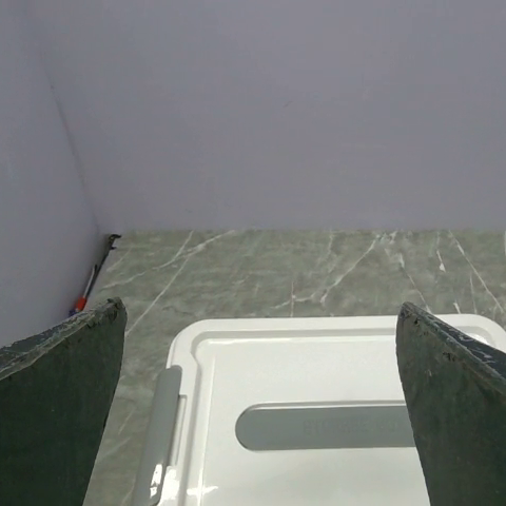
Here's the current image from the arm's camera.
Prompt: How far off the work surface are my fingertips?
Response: 35.2 centimetres

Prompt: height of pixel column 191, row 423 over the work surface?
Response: 15.7 centimetres

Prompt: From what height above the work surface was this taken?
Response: 46.4 centimetres

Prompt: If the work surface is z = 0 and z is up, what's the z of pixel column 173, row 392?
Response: 15.7 centimetres

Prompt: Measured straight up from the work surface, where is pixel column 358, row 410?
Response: 15.5 centimetres

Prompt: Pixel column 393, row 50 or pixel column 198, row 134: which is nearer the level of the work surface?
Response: Pixel column 198, row 134

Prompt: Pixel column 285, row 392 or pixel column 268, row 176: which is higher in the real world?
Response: Pixel column 285, row 392

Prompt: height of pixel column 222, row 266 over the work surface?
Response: 0.0 centimetres

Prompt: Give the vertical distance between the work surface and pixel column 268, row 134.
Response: 16.5 centimetres

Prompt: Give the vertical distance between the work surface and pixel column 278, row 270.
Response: 0.0 centimetres

